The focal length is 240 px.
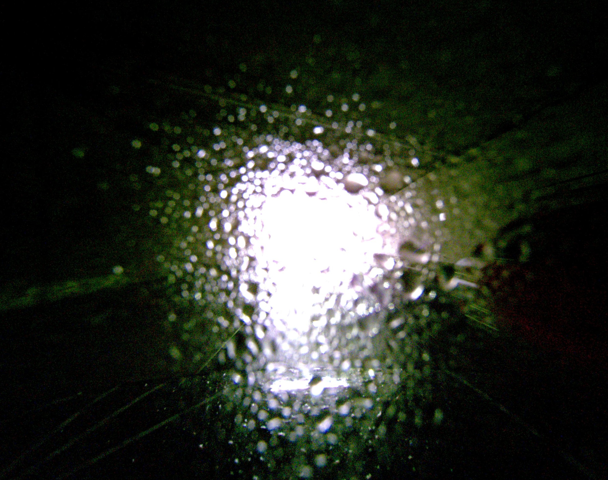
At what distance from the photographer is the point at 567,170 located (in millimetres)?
6763

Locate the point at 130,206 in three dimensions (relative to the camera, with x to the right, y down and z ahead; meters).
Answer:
(-5.92, -1.15, 8.72)

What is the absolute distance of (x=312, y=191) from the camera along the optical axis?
22.2 metres

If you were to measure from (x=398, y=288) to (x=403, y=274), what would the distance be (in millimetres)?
3652

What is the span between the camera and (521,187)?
8457 mm

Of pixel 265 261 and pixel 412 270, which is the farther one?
pixel 265 261

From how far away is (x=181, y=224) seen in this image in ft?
38.2

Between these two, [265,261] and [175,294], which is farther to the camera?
[265,261]

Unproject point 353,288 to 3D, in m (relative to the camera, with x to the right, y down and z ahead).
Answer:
(1.79, 1.75, 8.51)

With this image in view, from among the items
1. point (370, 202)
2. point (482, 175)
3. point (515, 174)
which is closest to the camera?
point (515, 174)

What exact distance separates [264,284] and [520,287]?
26.5 ft

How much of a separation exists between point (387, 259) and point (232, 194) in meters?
13.5

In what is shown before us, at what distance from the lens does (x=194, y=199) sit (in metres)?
13.0

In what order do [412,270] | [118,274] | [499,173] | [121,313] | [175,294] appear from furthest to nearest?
[412,270] > [499,173] > [118,274] > [175,294] > [121,313]

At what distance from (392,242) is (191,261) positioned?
1918cm

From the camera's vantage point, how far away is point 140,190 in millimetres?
9221

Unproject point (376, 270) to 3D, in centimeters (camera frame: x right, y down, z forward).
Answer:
(418, 175, 1356)

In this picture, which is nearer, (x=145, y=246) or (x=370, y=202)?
(x=145, y=246)

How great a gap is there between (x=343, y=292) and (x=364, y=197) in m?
20.8

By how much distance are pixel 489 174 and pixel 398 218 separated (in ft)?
40.7

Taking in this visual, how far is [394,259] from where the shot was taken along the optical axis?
20.0 meters

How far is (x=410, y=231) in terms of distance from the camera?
63.8 ft

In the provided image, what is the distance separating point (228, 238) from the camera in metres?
17.4
